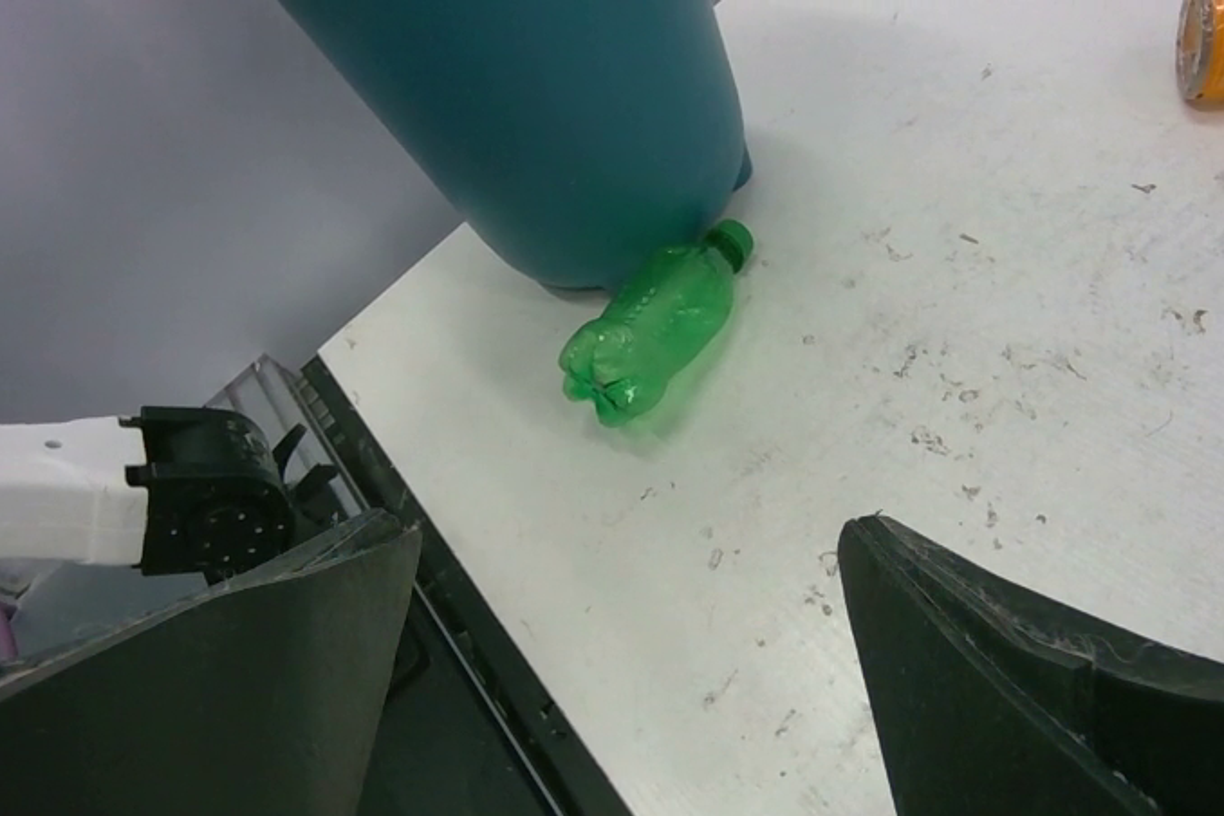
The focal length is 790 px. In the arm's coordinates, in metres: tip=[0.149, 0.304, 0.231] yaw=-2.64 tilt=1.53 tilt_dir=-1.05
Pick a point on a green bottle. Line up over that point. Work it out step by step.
Green bottle: at (638, 343)
Spot straight below the gripper: (864, 791)
Offset right in the image ≈ -0.072 m
Offset up in the image ≈ 0.226 m
Image right, in the arm's axes = (cos(yaw), sin(yaw)) = (cos(-2.64), sin(-2.64)) = (-0.877, -0.481)
Image up, in the arm's axes = (-sin(yaw), cos(yaw)) = (0.481, -0.877)
Move = offset right × image right + offset up × image up = -0.072 × (-0.877, -0.481) + 0.226 × (0.481, -0.877) = (0.172, -0.164) m
New position = tip + move = (0.149, 0.304) + (0.172, -0.164) = (0.321, 0.140) m
Length of the move = √(0.172² + (-0.164)²) = 0.238 m
Lined up to begin with (within 0.02 m)? 0.238 ≥ 0.02, so no
